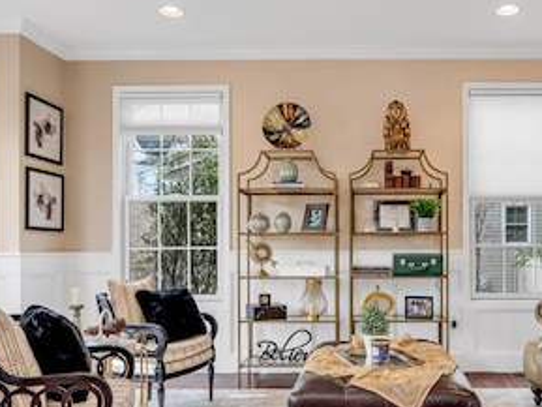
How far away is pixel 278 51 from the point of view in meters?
5.13

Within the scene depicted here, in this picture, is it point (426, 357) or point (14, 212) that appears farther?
point (14, 212)

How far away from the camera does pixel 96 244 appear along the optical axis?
5366 mm

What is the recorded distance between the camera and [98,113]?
5457mm

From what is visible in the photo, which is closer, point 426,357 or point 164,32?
point 426,357

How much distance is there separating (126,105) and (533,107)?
3710mm

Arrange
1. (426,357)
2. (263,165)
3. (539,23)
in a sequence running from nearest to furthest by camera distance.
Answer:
1. (426,357)
2. (539,23)
3. (263,165)

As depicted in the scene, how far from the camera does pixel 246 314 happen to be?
486 cm

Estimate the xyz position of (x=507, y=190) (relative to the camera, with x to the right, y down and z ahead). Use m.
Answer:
(2.14, -0.12, 4.75)

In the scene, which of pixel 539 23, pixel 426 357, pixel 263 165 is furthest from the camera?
pixel 263 165

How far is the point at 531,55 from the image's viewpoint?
4.78m

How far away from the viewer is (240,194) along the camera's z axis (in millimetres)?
5064

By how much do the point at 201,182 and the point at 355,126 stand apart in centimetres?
150

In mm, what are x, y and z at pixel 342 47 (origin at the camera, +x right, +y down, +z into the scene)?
(664, -1368, 5003)

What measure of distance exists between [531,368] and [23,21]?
4.69 meters

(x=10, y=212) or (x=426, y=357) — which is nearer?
(x=426, y=357)

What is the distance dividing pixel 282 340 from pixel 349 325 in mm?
625

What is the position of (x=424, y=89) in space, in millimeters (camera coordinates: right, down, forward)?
(1403, -1025, 4921)

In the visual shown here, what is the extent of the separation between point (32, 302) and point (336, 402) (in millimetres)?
3284

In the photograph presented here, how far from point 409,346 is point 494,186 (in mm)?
2153

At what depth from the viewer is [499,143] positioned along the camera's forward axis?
480 centimetres

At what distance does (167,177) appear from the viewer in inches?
211

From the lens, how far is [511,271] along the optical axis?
471cm
